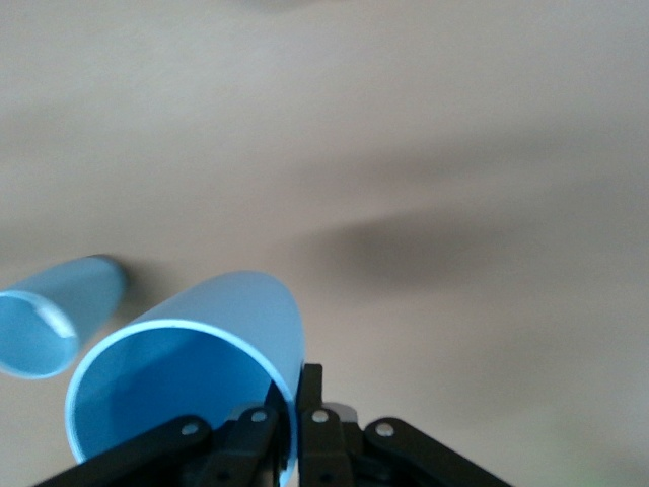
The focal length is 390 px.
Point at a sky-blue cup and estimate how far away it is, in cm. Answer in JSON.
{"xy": [204, 354], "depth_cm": 20.9}
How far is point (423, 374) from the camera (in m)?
0.435
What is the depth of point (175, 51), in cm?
32.5
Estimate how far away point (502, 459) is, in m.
0.478
